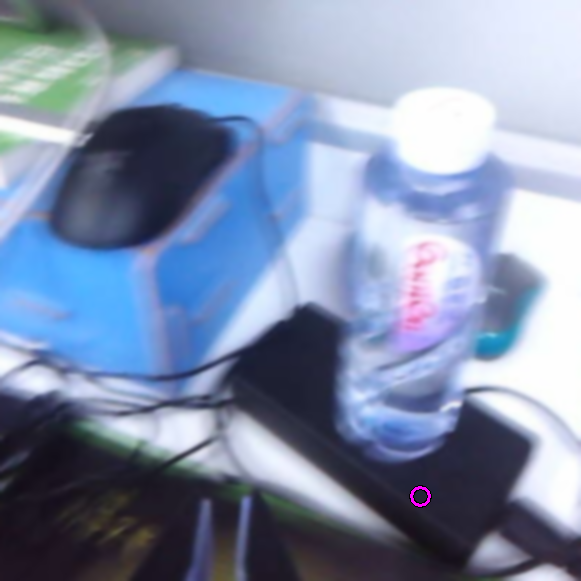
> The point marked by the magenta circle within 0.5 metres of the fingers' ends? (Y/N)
Y
